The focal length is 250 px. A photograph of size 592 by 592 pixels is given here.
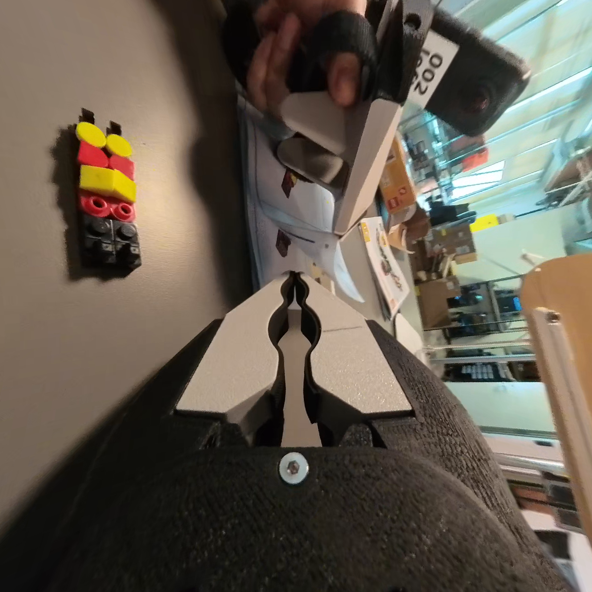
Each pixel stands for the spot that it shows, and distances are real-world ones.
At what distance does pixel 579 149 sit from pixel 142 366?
22.135 ft

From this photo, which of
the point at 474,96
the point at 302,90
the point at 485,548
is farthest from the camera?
the point at 474,96

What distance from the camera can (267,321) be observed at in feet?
0.313

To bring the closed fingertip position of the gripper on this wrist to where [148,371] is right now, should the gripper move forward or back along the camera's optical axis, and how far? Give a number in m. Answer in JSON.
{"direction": "back", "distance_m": 0.060}

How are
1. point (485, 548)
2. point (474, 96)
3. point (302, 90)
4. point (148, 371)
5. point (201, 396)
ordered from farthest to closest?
point (474, 96) → point (302, 90) → point (148, 371) → point (201, 396) → point (485, 548)

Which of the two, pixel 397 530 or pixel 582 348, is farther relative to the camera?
pixel 582 348

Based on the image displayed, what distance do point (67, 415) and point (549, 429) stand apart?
4.534 meters

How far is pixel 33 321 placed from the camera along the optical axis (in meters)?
0.072

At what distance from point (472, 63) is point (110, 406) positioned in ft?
0.890

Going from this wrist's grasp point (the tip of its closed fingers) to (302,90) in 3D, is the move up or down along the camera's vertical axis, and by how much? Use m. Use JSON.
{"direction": "up", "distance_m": 0.099}

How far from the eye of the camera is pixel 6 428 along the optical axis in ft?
0.211

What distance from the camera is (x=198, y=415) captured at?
0.064m

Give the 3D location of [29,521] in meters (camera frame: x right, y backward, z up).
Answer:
(-0.069, -0.064, -0.058)

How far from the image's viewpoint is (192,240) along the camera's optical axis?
11.9cm

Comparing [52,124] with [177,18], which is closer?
[52,124]

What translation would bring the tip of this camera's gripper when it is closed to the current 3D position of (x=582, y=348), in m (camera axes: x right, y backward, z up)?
(0.322, -0.125, -0.072)

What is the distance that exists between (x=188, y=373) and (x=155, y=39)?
16.3cm

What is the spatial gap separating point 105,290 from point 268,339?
0.197ft

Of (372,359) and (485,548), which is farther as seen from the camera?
(372,359)

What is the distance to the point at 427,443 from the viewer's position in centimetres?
5.8

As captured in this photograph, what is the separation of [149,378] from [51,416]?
0.088ft

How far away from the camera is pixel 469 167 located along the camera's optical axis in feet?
14.275

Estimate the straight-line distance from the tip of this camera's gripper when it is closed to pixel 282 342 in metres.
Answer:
0.044

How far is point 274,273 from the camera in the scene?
0.529 ft

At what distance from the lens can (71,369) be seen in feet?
0.251

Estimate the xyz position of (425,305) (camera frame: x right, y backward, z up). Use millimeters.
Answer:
(1344, -2569, -94)

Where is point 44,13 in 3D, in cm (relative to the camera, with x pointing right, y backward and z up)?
(-9.0, -8.8, 10.0)
